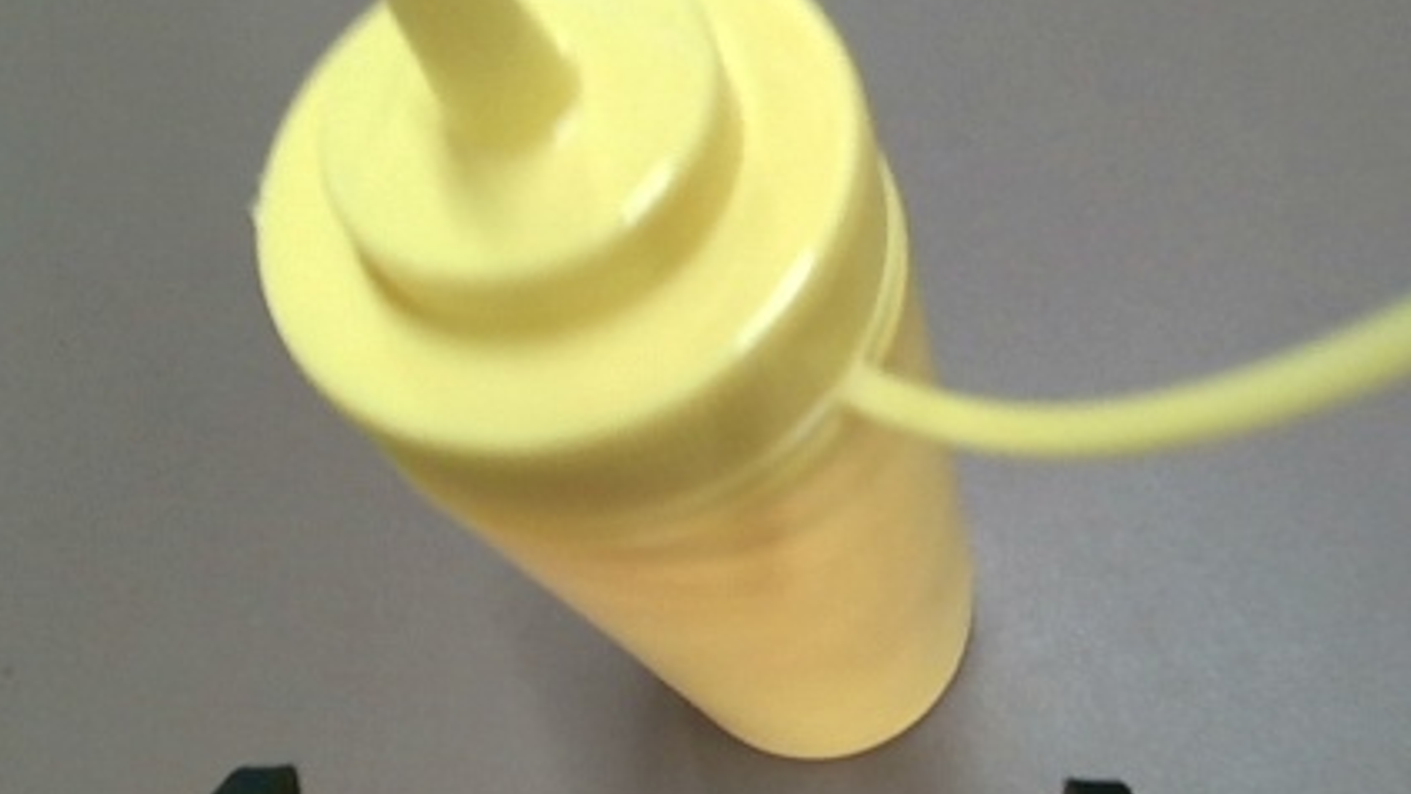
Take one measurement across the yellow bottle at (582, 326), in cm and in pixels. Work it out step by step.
Real size ≈ 5.8 cm
Edge pixels: (442, 505), (823, 20)
Apparent size = sqrt((823 - 442)^2 + (505 - 20)^2) = 617 px
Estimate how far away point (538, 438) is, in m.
0.110
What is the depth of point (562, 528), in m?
0.123
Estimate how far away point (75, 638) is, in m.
0.295
